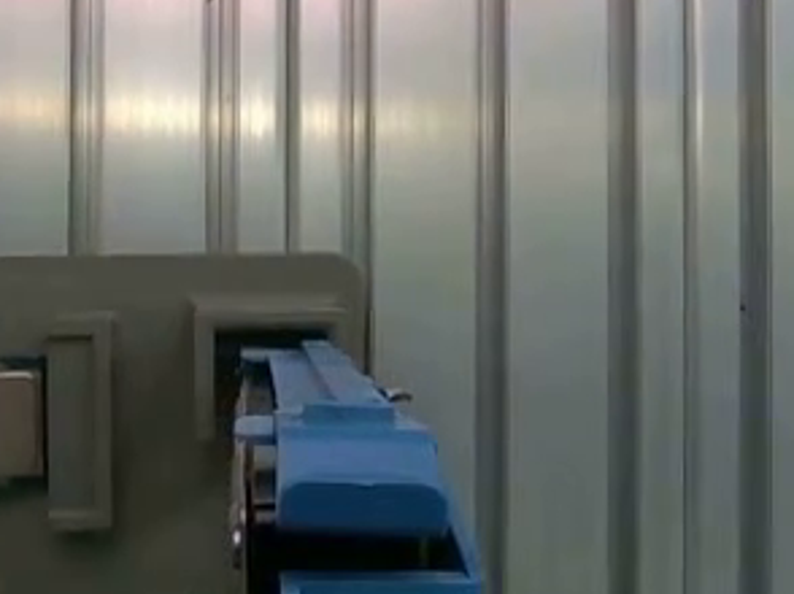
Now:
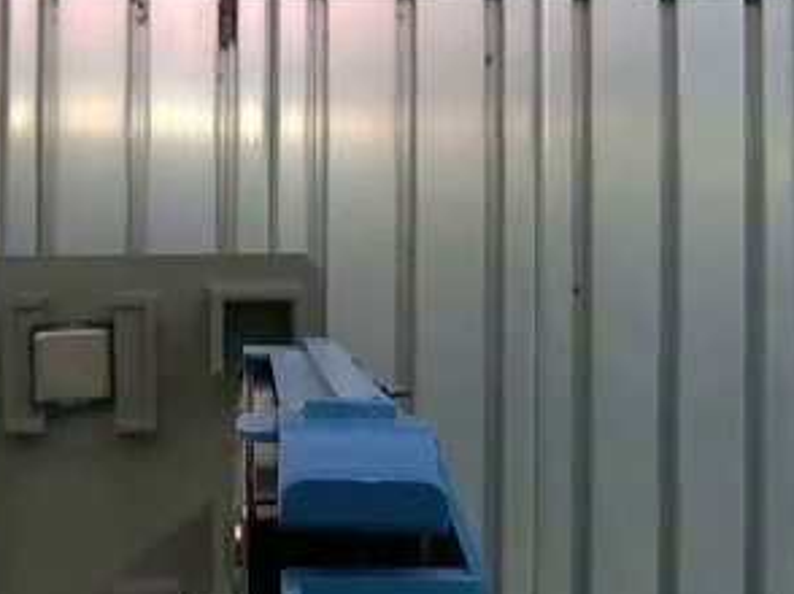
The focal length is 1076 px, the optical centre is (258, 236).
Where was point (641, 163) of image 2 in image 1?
out of view
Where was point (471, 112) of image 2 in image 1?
[588, 44]
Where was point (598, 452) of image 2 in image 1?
[778, 554]
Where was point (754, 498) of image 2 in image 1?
out of view
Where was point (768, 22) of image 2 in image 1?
out of view
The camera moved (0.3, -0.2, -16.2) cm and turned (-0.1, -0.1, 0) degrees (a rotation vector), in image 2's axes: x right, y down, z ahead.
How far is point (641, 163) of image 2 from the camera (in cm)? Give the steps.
Match in image 1: out of view, so can't triangulate
Depth ~ 48.5 cm
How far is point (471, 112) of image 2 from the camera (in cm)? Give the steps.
Match in image 1: (588, 44)
Lens distortion: small
Without the rotation = (588, 44) rotated by (0.1, 0.1, 0) degrees = (590, 42)
Parallax in x = 590 - 471 = 119 px
Pixels from centre = 590 - 258 = 332 px
Depth = (focal length * move right - pixels from centre * move ahead) / parallax = (1076 * 0.3 - 332 * (-16.2)) / 119 = (322.8 - (-5378.4)) / 119 = 5701.2 / 119 = 47.9 cm
